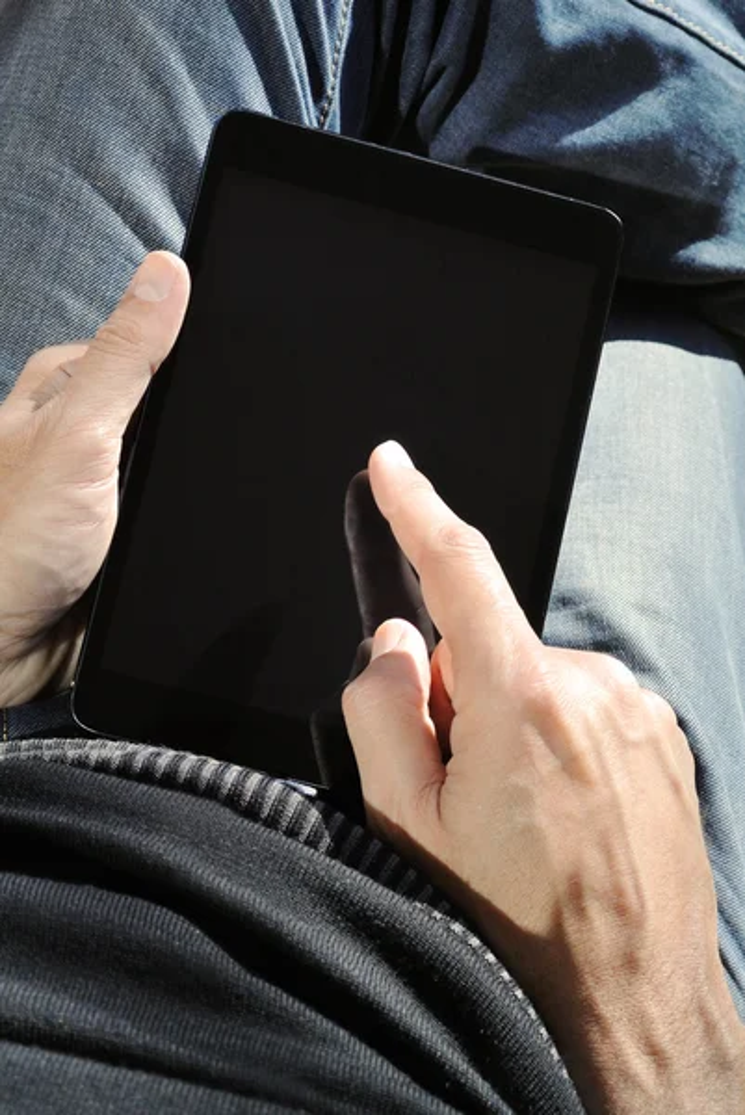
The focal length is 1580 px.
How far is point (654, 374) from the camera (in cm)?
57.2
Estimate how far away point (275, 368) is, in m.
0.507
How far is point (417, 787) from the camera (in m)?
0.449
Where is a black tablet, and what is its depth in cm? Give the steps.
Position in the image: (307, 413)
Edges: (145, 736), (485, 179)
Span in pixels = sqrt((485 - 145)^2 + (736 - 179)^2) = 653 px
Physical span ≈ 20.9 cm
Depth = focal length * physical span / span in pixels = 1580 * 20.9 / 653 = 50.6 cm
